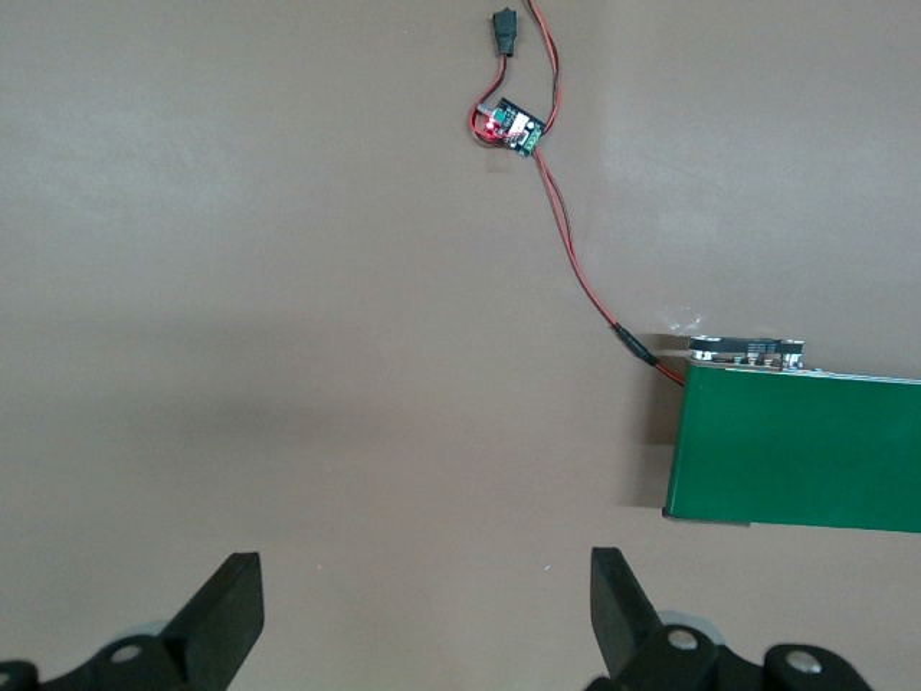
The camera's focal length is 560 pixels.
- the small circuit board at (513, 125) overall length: 0.051 m
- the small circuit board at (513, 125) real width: 0.035 m
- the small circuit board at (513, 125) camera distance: 0.519 m
